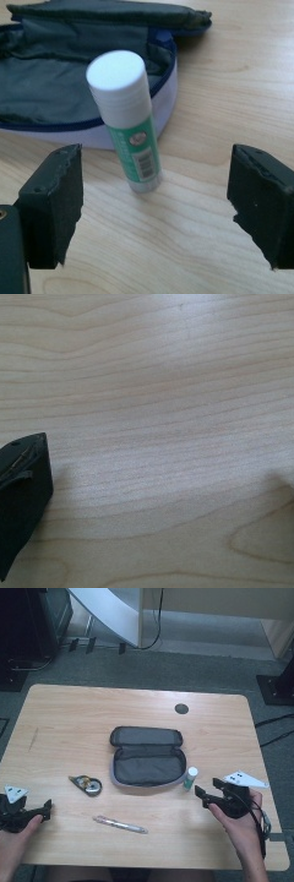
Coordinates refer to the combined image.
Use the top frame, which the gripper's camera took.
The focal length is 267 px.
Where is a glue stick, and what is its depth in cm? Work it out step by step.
Location: (127, 120)
Edge pixels: (107, 128), (152, 115)
Span in pixels = √((152 − 107)² + (128 − 115)²) = 47 px
True span ≈ 2.2 cm
Distance = focal length × true span ÷ span in pixels = 267 × 2.2 ÷ 47 = 12.5 cm
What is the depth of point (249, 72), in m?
0.232
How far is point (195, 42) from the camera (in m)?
0.270
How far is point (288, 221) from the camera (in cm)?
7.0
